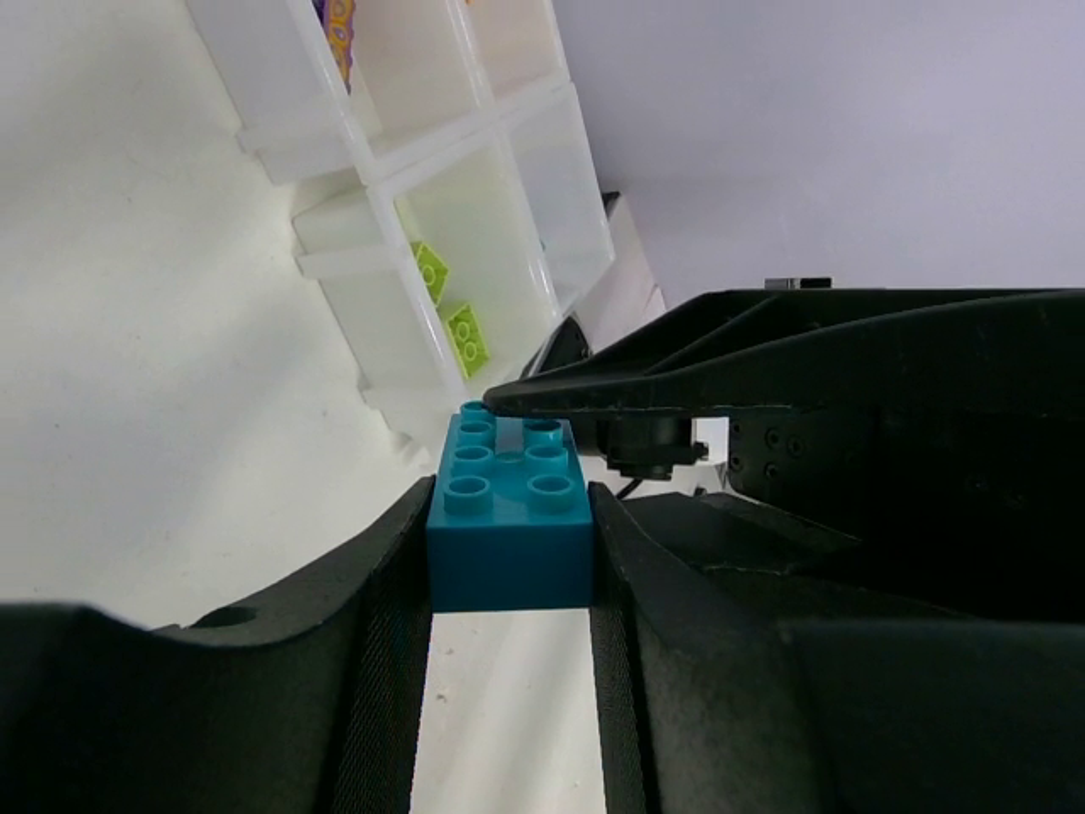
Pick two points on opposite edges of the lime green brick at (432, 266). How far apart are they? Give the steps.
Physical size: about 3.5 cm
Edge pixels: (422, 242), (443, 292)
Size in pixels = sqrt((443 - 422)^2 + (292 - 242)^2) = 54 px
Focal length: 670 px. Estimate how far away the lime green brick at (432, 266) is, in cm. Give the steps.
Distance from the camera = focal length * physical size / size in pixels = 670 * 3.5 / 54 = 43.4 cm
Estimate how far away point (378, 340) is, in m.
0.388
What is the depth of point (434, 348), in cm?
36.4
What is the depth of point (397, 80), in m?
0.398
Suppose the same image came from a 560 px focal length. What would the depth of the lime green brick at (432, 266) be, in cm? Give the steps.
Distance from the camera = focal length * physical size / size in pixels = 560 * 3.5 / 54 = 36.3 cm
